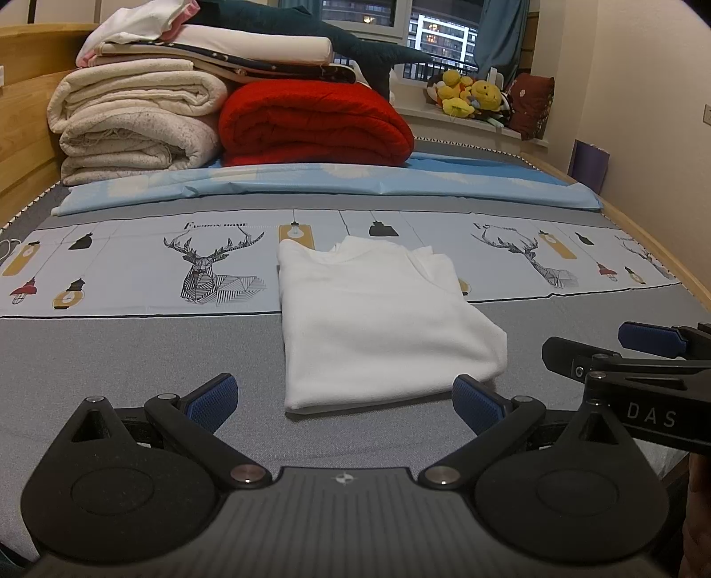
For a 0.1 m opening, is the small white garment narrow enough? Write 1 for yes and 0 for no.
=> 0
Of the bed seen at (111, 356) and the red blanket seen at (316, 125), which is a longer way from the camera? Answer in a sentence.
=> Comparing the red blanket and the bed, the more distant object is the red blanket.
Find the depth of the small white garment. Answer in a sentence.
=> Relative to the camera, the small white garment sits at a depth of 0.355 m.
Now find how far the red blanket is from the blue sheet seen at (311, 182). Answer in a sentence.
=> Measured in 3D, the distance from the blue sheet to the red blanket is 0.206 m.
